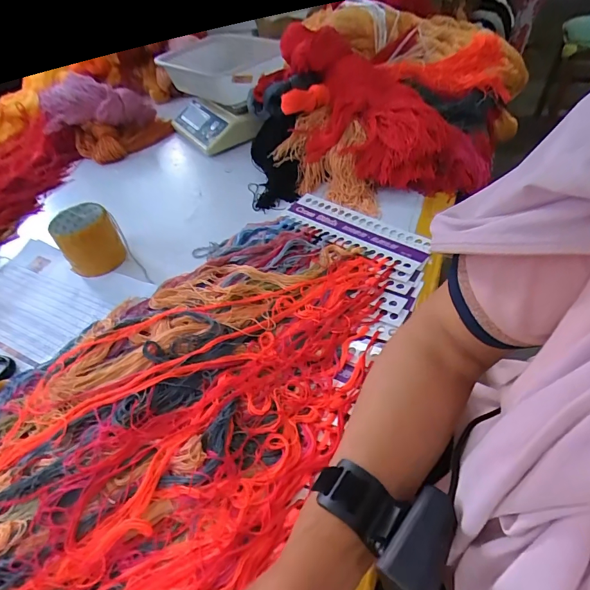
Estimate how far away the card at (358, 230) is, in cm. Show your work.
Opposite edges: (288, 208), (427, 261)
True size ~ 22.4 cm
Size in the image = sqrt((427 - 288)**2 + (261 - 208)**2) = 149 px
Focal length ~ 390 px
Distance = focal length * true size / size in the image = 390 * 22.4 / 149 = 58.6 cm
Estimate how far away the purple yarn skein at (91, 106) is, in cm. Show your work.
Opposite edges: (40, 107), (147, 96)
True size ~ 25.4 cm
Size in the image = sqrt((147 - 40)**2 + (107 - 96)**2) = 108 px
Distance = focal length * true size / size in the image = 390 * 25.4 / 108 = 91.7 cm
